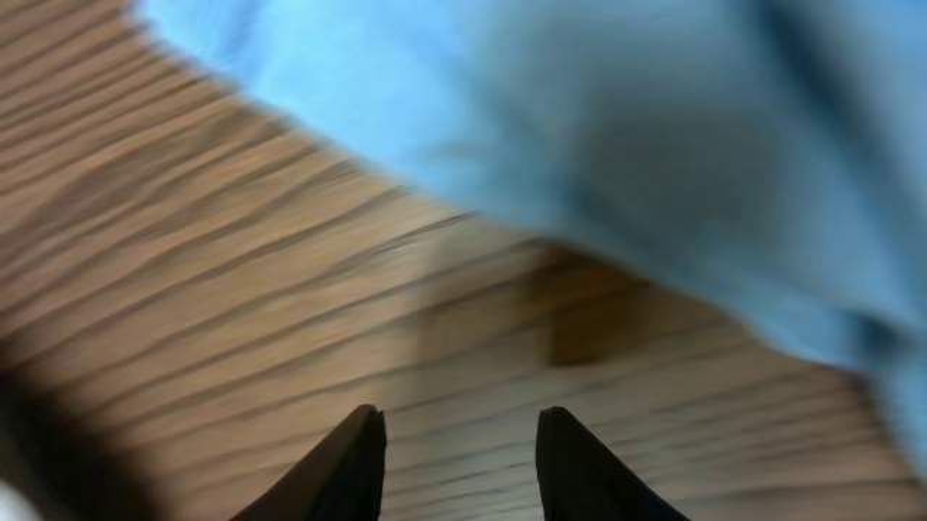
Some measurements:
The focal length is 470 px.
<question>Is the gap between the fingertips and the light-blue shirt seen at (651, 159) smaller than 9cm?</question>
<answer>Yes</answer>
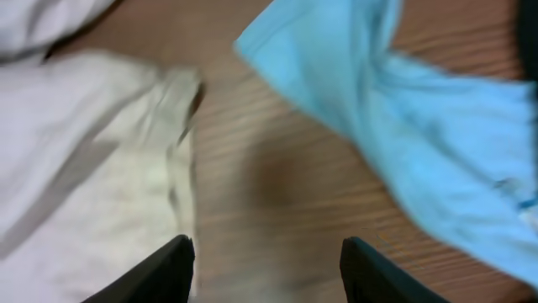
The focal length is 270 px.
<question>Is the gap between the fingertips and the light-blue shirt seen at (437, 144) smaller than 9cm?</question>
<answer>No</answer>
